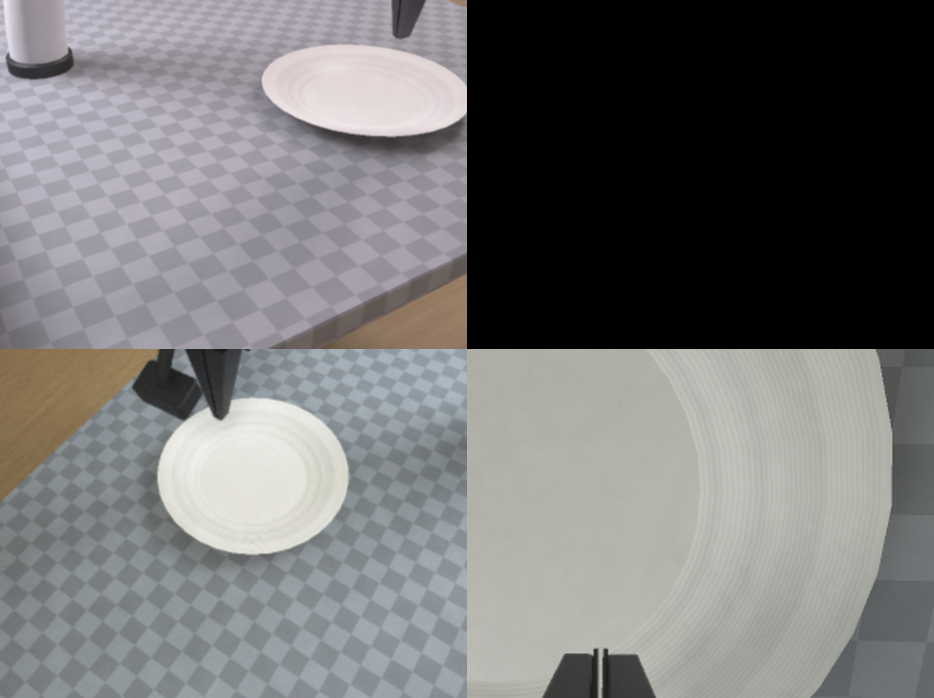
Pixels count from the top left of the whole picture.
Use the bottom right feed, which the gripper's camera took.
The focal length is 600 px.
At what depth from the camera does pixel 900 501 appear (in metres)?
0.214

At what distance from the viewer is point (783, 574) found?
0.669 ft

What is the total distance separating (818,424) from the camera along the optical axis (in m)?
0.182

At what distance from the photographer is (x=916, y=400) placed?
200 mm

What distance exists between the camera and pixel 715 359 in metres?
0.178

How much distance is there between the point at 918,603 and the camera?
0.231m

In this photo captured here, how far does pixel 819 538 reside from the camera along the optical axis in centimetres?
19.7

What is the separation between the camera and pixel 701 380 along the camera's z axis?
0.598 ft

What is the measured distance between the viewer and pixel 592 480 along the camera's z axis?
7.63 inches
